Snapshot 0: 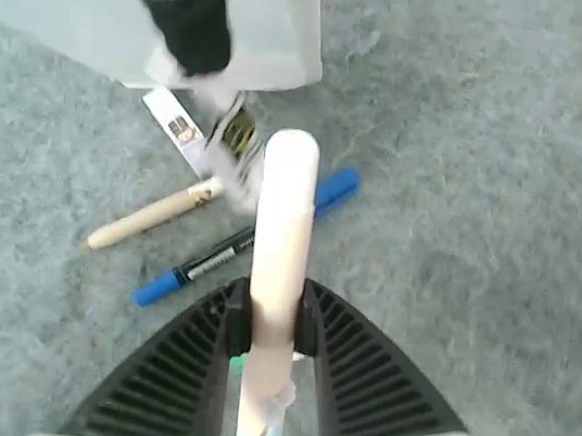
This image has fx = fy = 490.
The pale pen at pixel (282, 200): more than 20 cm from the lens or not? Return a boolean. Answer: false
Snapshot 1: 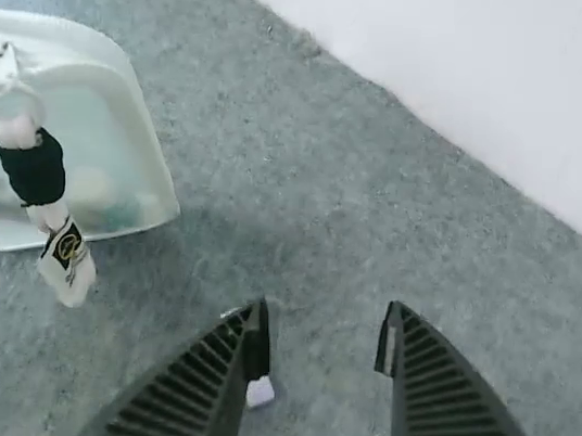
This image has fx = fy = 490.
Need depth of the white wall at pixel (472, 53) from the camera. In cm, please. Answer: Roughly 38.7 cm.
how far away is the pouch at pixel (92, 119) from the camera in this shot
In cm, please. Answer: 22.5 cm from the camera.
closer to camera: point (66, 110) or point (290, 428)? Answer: That's point (66, 110).
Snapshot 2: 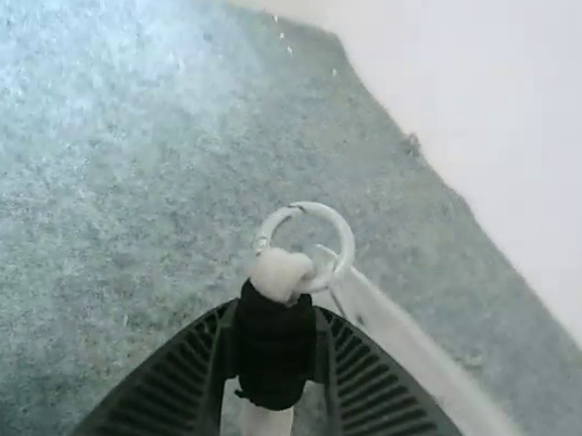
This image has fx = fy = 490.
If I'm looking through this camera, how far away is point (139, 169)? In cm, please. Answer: Roughly 35.1 cm from the viewpoint.
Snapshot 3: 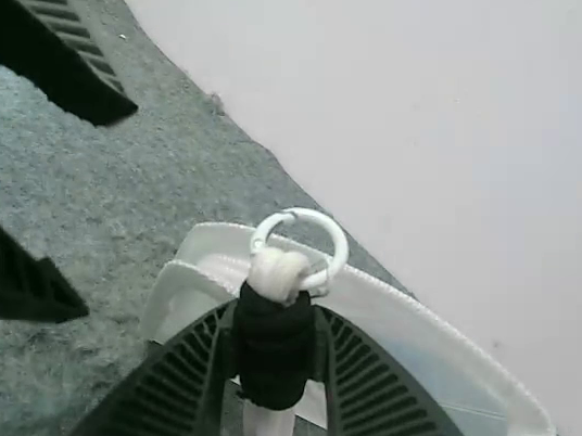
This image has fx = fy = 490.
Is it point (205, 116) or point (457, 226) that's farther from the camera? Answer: Point (205, 116) is deeper.
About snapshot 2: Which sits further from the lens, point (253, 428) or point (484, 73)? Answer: Looks like point (484, 73).
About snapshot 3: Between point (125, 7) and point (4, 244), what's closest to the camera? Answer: point (4, 244)
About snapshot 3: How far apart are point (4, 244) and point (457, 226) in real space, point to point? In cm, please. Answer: Around 43.6 cm.
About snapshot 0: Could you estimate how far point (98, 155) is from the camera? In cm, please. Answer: Somewhere near 31.3 cm.
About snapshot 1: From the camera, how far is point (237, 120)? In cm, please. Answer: The camera is 42.7 cm from point (237, 120).
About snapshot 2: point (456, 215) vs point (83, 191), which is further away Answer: The farther one is point (456, 215).
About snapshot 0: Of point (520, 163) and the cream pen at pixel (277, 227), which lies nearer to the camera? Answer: The cream pen at pixel (277, 227), by the look of it.
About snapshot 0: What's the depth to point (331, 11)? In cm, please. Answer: Approximately 33.4 cm.
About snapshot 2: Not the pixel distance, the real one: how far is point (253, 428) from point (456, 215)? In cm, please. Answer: Looks like 44.1 cm.
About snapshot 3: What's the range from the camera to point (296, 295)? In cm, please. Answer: The depth is 12.5 cm.
